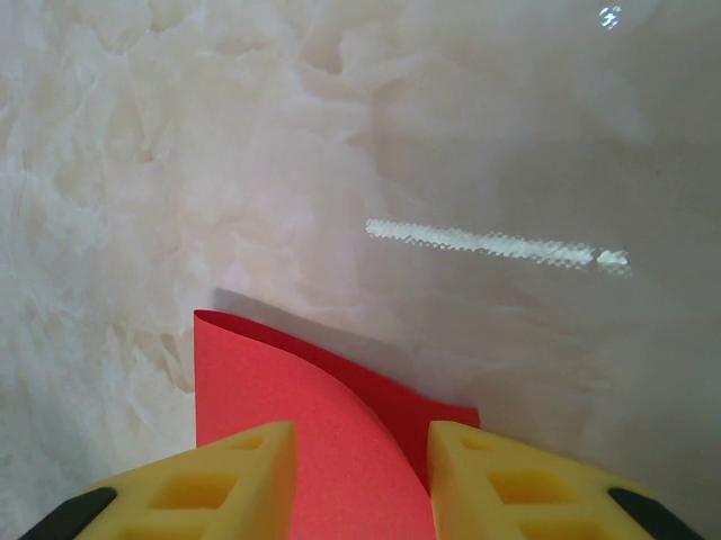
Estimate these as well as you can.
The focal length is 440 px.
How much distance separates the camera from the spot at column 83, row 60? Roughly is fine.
Looks like 180 millimetres.
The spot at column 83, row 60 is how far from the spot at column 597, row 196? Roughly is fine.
Straight line: 200 millimetres.
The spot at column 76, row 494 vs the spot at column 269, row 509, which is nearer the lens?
The spot at column 269, row 509 is the nearer one.
